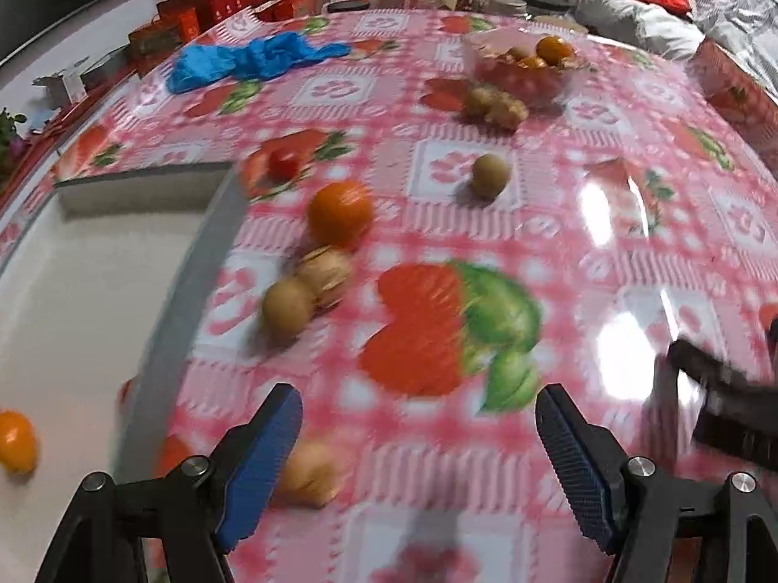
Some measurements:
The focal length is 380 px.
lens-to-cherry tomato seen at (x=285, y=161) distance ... 24 cm
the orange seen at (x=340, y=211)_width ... 3 cm
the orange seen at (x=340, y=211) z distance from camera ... 18 cm
